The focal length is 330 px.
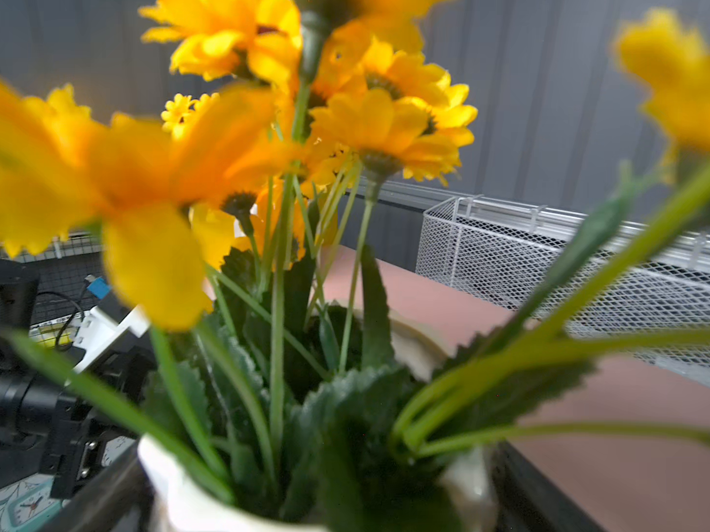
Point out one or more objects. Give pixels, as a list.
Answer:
- sunflower pot [226,526]

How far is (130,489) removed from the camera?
66 mm

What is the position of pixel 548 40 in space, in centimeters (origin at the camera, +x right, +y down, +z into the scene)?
(23.3, -25.6, 42.1)

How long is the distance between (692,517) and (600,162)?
367mm

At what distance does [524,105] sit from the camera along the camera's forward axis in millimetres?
454

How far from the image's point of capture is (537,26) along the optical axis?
0.424 meters

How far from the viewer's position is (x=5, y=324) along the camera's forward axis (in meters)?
0.234

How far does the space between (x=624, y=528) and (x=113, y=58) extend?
2.378ft

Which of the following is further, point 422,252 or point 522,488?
point 422,252

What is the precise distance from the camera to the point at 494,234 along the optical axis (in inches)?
15.21

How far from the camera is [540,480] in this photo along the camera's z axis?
0.072 metres

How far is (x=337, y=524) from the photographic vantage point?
61 millimetres

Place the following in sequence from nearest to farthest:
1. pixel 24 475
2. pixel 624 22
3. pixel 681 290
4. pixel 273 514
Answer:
1. pixel 273 514
2. pixel 681 290
3. pixel 624 22
4. pixel 24 475

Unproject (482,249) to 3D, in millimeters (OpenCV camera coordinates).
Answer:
(148, -18, 400)

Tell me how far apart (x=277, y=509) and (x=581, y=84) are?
50.8 cm

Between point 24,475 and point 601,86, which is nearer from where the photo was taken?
point 601,86

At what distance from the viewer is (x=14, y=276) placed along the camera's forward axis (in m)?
0.245

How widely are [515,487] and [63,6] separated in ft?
2.295
